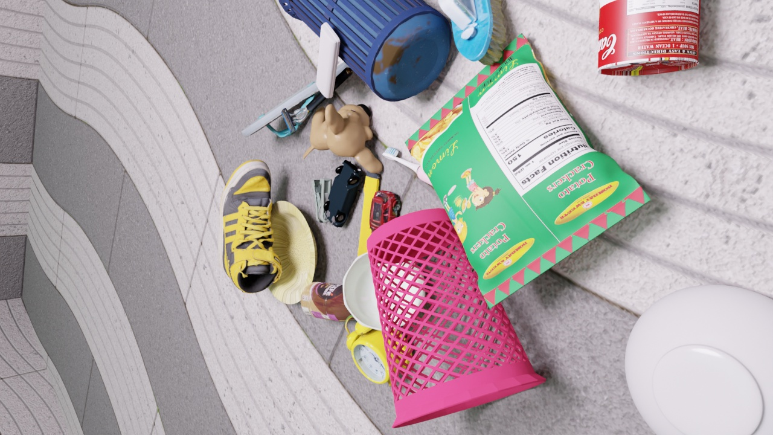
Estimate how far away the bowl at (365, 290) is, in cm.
79.9
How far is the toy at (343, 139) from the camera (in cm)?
84.7
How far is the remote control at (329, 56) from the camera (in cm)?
74.9
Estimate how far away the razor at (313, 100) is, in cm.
83.6
